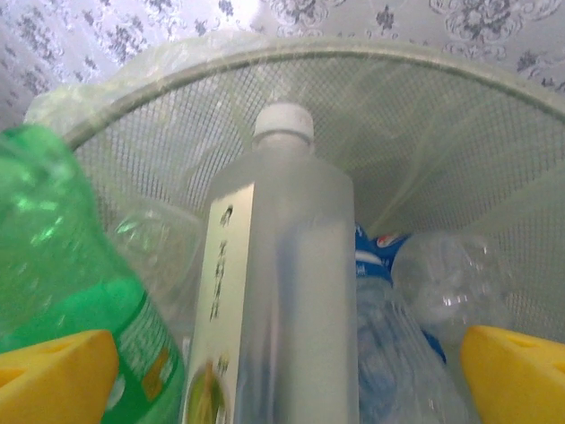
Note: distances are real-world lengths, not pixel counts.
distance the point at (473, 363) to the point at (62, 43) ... 0.43 m
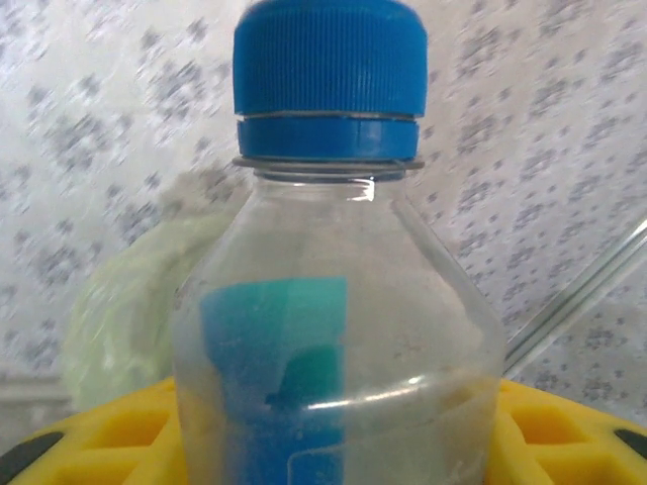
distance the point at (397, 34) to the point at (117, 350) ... 0.20 m
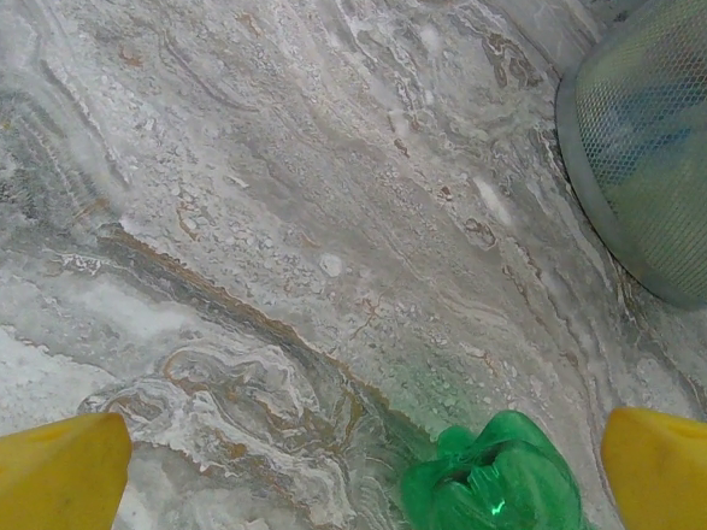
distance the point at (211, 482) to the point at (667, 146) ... 0.28 m
